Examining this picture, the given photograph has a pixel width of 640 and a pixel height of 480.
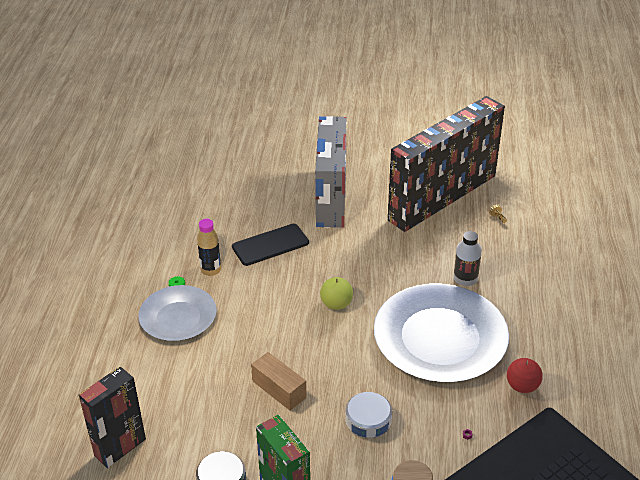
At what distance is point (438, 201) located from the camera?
226.7cm

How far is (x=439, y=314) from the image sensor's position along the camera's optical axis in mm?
2039

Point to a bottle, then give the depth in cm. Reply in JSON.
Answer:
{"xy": [467, 260], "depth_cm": 205.9}

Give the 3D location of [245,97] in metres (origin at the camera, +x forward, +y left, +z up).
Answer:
(2.648, 0.197, 0.377)

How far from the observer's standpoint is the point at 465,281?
209.8cm

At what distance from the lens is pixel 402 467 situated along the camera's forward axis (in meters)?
1.590

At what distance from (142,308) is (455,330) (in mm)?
635

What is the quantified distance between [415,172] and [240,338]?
51.8cm

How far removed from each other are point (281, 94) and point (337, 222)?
1.841ft

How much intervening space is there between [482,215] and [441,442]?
0.652 m

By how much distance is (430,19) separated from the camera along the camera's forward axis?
116.20 inches

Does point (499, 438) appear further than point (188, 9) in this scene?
No

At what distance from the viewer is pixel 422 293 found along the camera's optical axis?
2.070 metres

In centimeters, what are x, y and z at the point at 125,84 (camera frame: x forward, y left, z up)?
(269.9, 52.4, 41.9)

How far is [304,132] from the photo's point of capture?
2.527m

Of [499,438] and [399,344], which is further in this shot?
[399,344]

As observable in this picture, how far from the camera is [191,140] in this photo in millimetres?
2504
